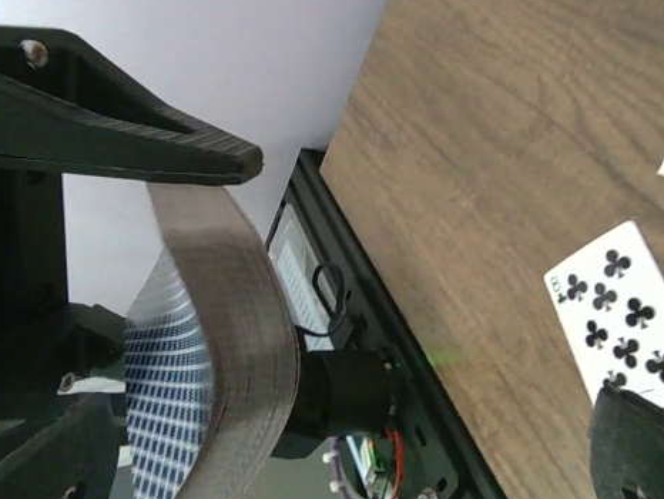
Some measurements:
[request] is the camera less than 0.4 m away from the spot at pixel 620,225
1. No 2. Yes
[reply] 2
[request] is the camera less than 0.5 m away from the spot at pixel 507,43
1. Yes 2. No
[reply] 1
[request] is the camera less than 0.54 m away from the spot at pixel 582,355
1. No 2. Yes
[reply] 2
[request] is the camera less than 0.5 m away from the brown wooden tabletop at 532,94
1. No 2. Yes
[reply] 2
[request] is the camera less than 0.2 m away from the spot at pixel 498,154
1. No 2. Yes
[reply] 1
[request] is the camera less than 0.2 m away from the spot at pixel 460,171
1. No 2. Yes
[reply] 1
